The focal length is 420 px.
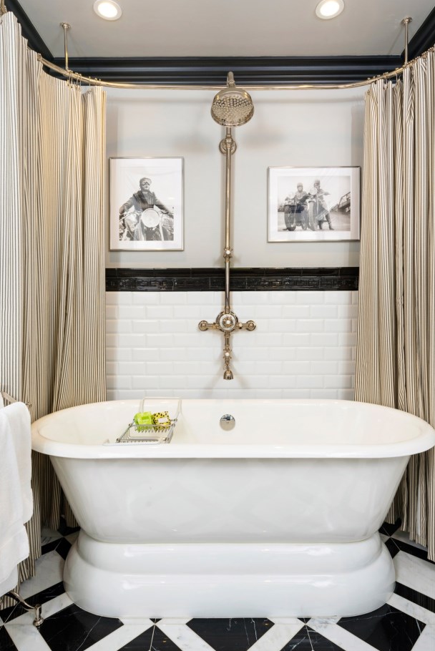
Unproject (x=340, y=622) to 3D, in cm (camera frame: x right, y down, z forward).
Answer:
(44, 106, 157)

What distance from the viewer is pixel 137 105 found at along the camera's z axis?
93.2 inches

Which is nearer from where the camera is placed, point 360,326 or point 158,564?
point 158,564

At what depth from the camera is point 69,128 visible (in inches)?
80.3

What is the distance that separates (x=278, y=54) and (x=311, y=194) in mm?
791

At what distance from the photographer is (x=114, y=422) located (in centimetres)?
212

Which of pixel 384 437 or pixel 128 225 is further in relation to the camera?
pixel 128 225

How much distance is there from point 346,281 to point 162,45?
1.65m

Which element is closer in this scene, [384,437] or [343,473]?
[343,473]

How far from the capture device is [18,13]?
1893 mm

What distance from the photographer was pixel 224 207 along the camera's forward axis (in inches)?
94.7

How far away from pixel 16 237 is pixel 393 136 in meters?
1.85

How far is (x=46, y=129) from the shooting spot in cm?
195

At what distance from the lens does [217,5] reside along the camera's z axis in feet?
6.22

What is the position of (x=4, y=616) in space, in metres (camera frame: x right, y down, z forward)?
(-0.79, 1.07, 1.58)

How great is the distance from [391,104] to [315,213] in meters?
0.65

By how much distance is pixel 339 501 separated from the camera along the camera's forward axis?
1.55 m

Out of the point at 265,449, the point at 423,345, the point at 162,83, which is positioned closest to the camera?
the point at 265,449

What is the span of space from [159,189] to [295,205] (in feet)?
2.58

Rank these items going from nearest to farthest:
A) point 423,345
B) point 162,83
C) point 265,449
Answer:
point 265,449 → point 423,345 → point 162,83

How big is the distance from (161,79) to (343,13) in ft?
3.35

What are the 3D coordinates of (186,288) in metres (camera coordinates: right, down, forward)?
(-0.18, -0.22, 2.40)

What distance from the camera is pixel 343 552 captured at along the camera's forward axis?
162 cm
